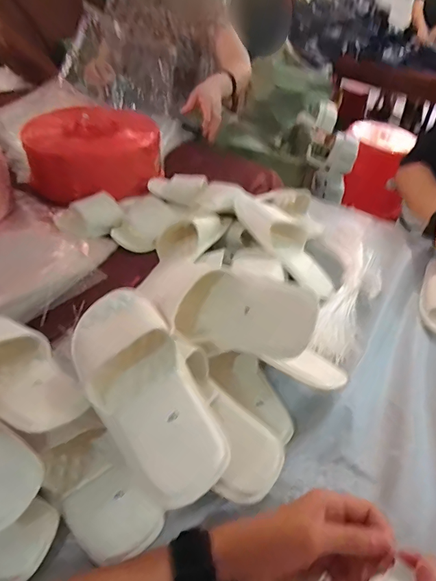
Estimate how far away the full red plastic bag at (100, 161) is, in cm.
93.9
